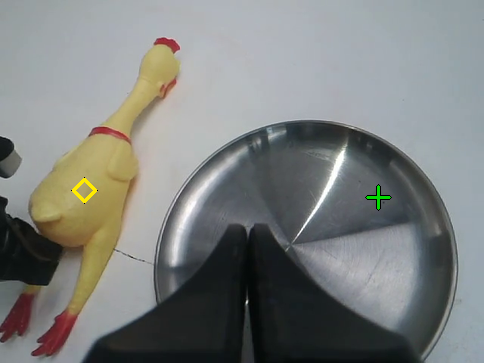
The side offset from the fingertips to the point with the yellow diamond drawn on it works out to 15.1 centimeters left.
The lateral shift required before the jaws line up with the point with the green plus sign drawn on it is 12.6 centimeters right.
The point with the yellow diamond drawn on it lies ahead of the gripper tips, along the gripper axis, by 23.3 centimeters.
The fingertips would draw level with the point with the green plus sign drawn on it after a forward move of 20.9 centimeters.
